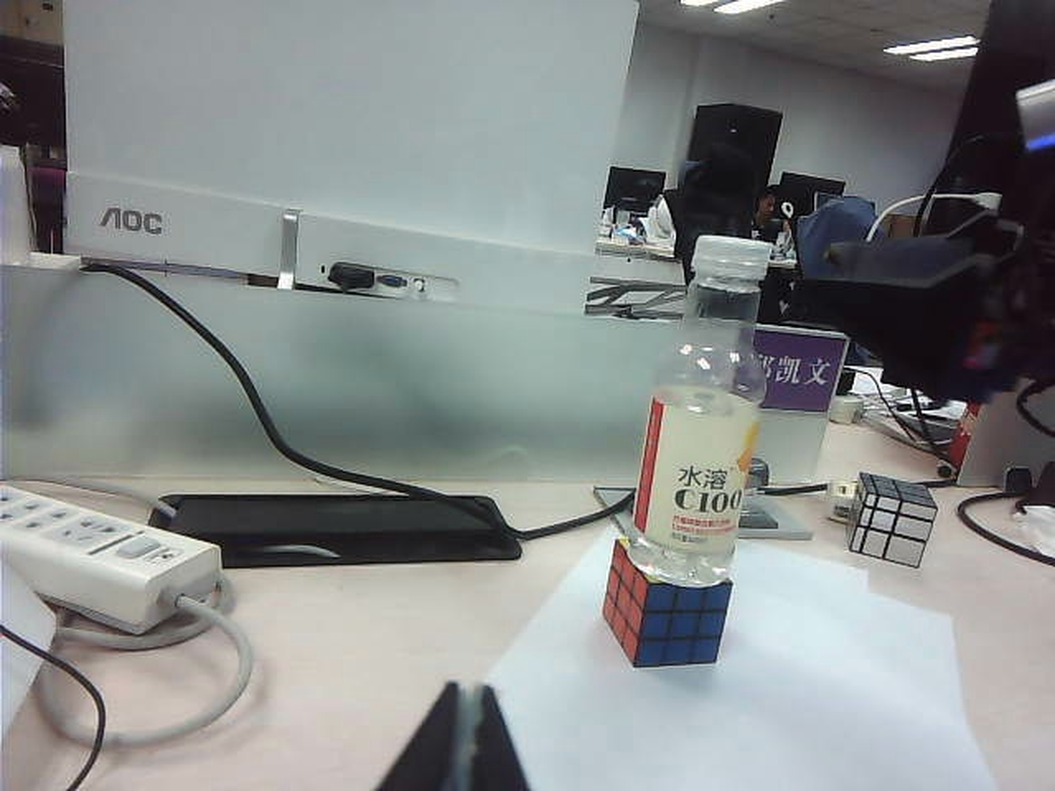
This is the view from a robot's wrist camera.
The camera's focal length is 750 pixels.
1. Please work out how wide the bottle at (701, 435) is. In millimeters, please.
60
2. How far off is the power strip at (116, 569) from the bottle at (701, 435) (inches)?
12.8
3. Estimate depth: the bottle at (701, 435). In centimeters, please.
42.0
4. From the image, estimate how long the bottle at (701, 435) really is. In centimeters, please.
20.4
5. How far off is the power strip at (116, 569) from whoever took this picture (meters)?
0.401
